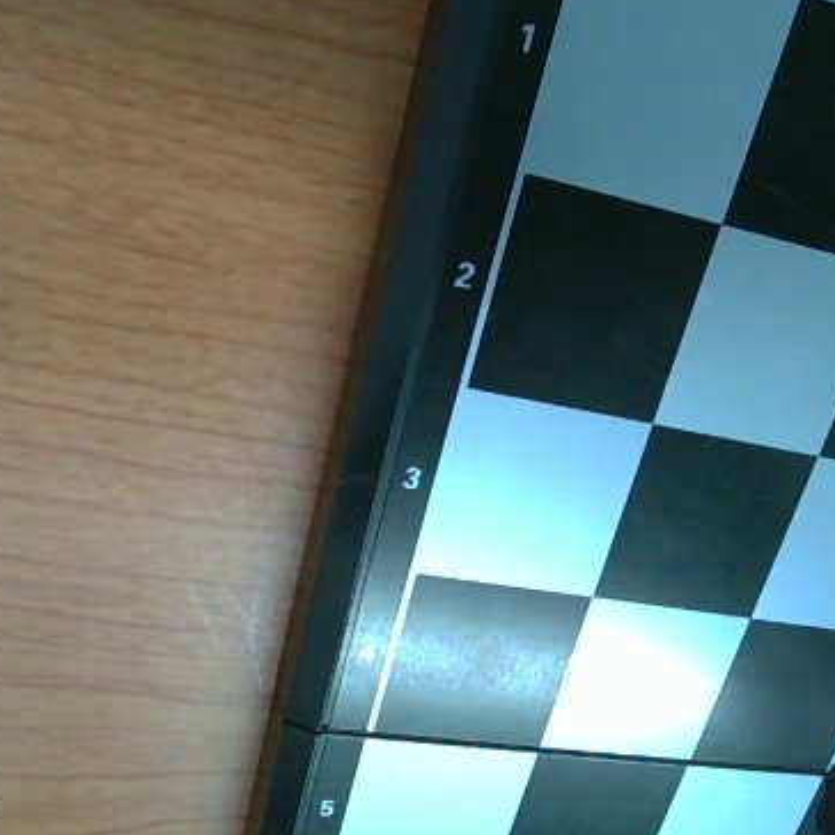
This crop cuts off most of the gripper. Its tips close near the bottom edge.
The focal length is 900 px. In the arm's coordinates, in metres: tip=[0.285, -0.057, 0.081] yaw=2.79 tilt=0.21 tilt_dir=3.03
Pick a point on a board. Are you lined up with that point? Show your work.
Board: at (735, 487)
Going straight down, the gripper lands at: (336, 582)
Gap right in the picture ≈ 0.067 m
Gap up in the picture ≈ 0.013 m
Picture right, in the arm's axes = (cos(yaw), sin(yaw)) = (cos(2.79), sin(2.79)) = (-0.939, 0.344)
Picture up, in the arm's axes = (-sin(yaw), cos(yaw)) = (-0.344, -0.939)
Move = gap right × picture right + gap up × picture up = 0.067 × (-0.939, 0.344) + 0.013 × (-0.344, -0.939) = (-0.067, 0.011) m
Target = tip + move = (0.285, -0.057) + (-0.067, 0.011) = (0.218, -0.046) m
Distance to move = √((-0.067)² + 0.011²) = 0.068 m
Lined up (within 0.02 m)? 0.068 ≥ 0.02, so no
